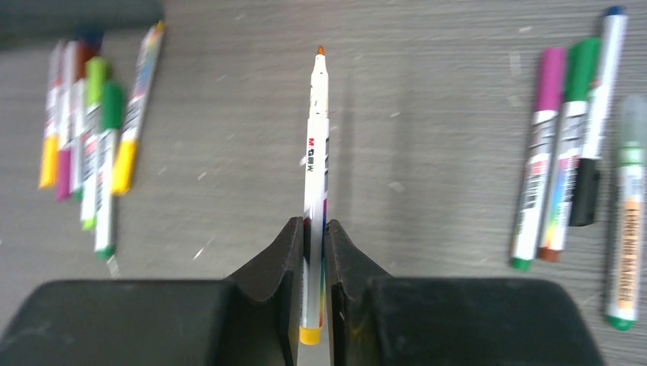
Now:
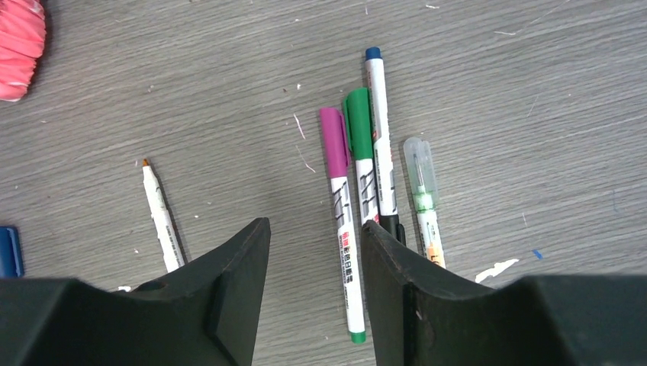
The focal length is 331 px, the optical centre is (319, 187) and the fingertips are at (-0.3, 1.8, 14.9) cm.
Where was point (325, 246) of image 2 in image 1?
[508, 173]
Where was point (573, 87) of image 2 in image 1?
out of view
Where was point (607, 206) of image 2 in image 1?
out of view
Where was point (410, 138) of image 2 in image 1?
[631, 98]
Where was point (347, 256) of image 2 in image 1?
[535, 183]
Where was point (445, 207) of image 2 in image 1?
out of view
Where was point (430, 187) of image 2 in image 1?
[641, 145]
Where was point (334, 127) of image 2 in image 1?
[555, 67]
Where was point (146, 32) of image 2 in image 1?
out of view
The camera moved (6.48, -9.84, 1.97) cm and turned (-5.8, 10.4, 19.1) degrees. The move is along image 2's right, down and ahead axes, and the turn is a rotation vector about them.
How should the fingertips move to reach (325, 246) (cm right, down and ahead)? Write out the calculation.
Same point in image 1: (508, 173)
Lens distortion: small
Without the rotation = (508, 173) rotated by (5.8, -10.4, -19.1) degrees = (420, 94)
Disparity in y = 94 − 246 = -152 px
Pixels from centre = 94 − 187 = -93 px
Depth = (focal length × move down − pixels from centre × move ahead) ÷ disparity = (331 × (-9.84) − (-93) × 1.97) ÷ (-152) = (-3257.04 − (-183.21)) ÷ (-152) = -3073.83 ÷ (-152) = 20.2 cm
Right of the camera = (x − centre x) × depth ÷ focal length = (325 − 319) × 20.2 ÷ 331 = 0.4 cm
Down from the camera = (y − centre y) × depth ÷ focal length = (246 − 187) × 20.2 ÷ 331 = 3.6 cm
From the fingertips = (right, down, depth) − fingertips = (0.4, 3.6, 20.2) − (-0.3, 1.8, 14.9) = (0.7, 1.8, 5.3) cm
Would closing now pinch that exact spot? no
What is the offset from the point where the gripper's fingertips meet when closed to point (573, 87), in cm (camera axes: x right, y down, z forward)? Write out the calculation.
Same point in image 1: out of view, so can't triangulate
Depth ≈ 19.8 cm
Right of the camera ≈ 15.4 cm
Down from the camera ≈ -6.1 cm
From the fingertips = (right, down, depth) − fingertips = (15.4, -6.1, 19.8) − (-0.3, 1.8, 14.9) = (15.7, -7.9, 4.9) cm
Would closing now pinch that exact spot? no
